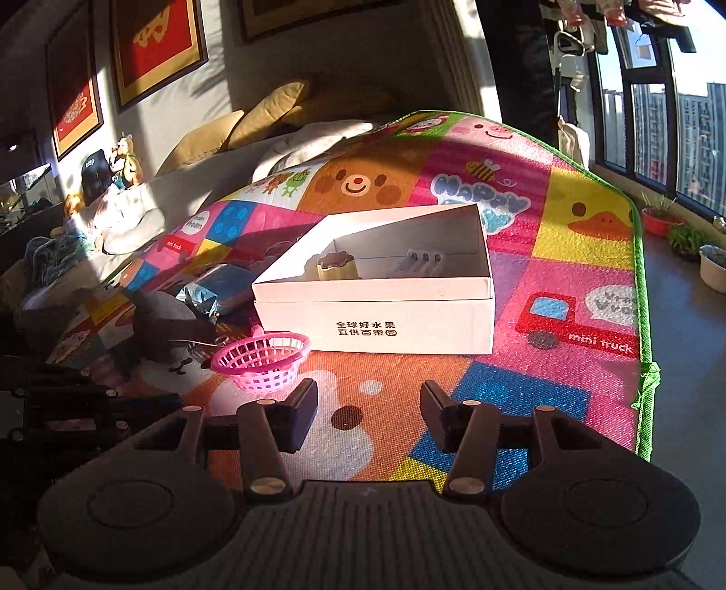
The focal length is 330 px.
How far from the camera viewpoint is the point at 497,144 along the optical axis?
0.491 m

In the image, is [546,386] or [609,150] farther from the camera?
[609,150]

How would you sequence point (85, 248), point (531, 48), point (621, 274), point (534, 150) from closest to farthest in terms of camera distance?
point (621, 274), point (534, 150), point (531, 48), point (85, 248)

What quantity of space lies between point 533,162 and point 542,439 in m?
0.515

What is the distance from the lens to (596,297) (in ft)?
0.939

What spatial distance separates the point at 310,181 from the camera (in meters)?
0.570

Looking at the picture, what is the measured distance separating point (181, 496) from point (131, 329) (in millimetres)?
454

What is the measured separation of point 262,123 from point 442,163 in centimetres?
94.4

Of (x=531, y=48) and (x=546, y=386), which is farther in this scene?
(x=531, y=48)

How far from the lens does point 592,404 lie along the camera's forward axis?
189 millimetres

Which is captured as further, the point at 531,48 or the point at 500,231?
the point at 531,48

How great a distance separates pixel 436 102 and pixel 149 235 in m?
1.340

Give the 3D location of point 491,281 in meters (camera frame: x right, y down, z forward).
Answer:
(0.086, -0.017, 0.224)

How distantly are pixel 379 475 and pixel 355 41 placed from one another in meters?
1.455

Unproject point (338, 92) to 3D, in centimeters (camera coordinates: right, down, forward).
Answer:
(-10.4, -77.0, 104.6)

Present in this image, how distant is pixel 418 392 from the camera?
0.777 feet

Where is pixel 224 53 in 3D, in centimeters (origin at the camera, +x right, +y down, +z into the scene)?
(-67.0, -118.0, 115.3)

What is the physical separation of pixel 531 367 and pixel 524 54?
1.080 meters

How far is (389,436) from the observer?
8.15 inches

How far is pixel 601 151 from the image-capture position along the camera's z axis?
267.4 centimetres

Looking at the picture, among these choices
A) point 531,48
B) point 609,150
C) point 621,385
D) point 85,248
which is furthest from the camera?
point 609,150

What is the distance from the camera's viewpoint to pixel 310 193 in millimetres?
561

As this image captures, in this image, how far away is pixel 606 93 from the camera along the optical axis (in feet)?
7.335
